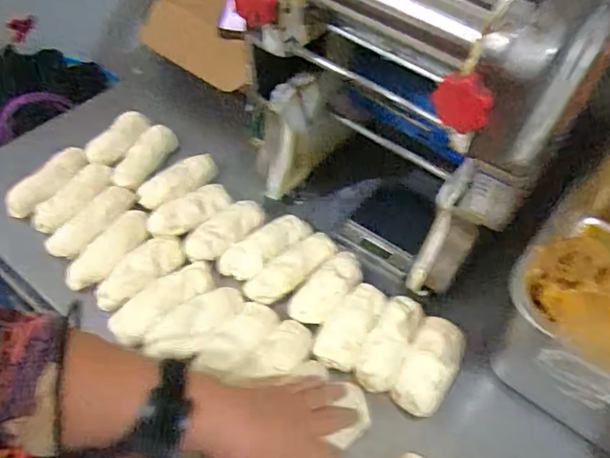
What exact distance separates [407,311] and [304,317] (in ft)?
0.381

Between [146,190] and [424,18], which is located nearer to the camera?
[424,18]

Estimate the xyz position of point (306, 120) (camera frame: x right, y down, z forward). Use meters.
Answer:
(0.002, -0.128, 0.659)

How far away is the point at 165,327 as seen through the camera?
23.53 inches

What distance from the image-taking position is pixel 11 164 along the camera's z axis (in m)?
0.767

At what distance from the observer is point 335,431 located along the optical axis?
519mm

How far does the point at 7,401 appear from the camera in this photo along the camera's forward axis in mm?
376

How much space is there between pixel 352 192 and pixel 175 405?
0.426m

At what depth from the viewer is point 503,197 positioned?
1.631 ft

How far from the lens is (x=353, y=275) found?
65.1 cm

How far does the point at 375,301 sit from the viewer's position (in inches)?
25.00

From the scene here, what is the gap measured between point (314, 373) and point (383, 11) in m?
0.351

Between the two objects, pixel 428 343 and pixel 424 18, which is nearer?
pixel 424 18

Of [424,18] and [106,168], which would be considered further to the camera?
[106,168]

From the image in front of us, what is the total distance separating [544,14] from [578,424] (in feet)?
1.340

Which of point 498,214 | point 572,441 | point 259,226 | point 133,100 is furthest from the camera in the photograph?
point 133,100

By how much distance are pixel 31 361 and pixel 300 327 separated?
11.77 inches

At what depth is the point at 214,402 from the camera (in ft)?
1.465

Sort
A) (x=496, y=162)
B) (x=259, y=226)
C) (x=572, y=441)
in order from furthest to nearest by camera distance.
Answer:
(x=259, y=226) > (x=572, y=441) > (x=496, y=162)

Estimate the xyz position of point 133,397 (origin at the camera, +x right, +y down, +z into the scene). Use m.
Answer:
(-0.127, 0.125, 0.417)

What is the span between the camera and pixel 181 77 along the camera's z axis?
857 millimetres

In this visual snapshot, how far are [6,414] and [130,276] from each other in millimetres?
255

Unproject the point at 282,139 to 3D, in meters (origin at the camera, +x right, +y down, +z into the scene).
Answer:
(-0.026, -0.104, 0.647)
